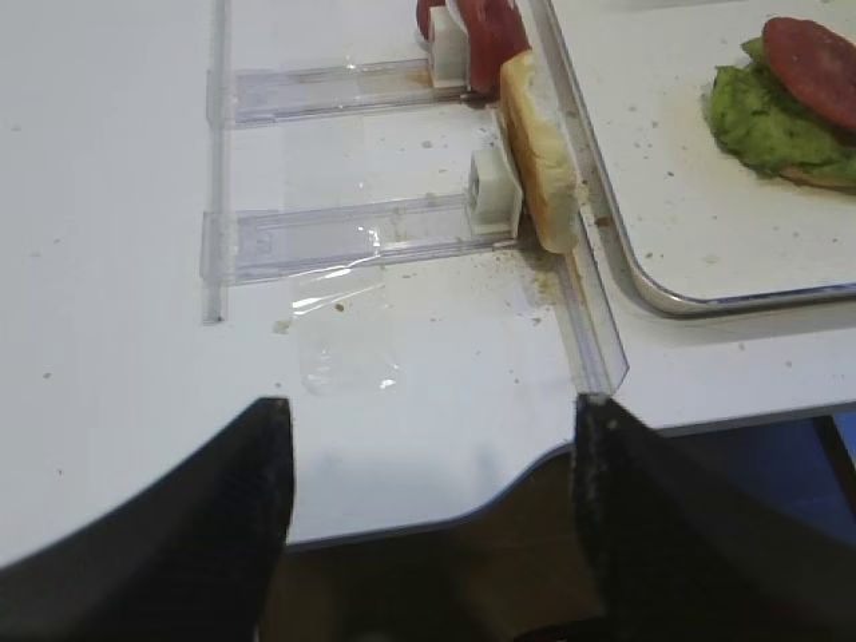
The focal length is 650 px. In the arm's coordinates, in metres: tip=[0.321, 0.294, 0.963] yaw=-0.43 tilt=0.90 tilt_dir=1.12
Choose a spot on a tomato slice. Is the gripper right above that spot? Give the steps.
Tomato slice: at (812, 60)
Going straight down, the gripper lands at: (422, 562)
Offset right in the picture ≈ 0.197 m
Offset up in the picture ≈ 0.227 m
Picture right, in the arm's axes = (cos(yaw), sin(yaw)) = (cos(-0.43), sin(-0.43)) = (0.909, -0.417)
Picture up, in the arm's axes = (-sin(yaw), cos(yaw)) = (0.417, 0.909)
Move = offset right * picture right + offset up * picture up = 0.197 * (0.909, -0.417) + 0.227 * (0.417, 0.909) = (0.274, 0.124) m
Goal = tip + move = (0.321, 0.294) + (0.274, 0.124) = (0.595, 0.418) m
Distance to move = sqrt(0.274^2 + 0.124^2) = 0.301 m
Lined up (within 0.02 m)? 0.301 >= 0.02, so no
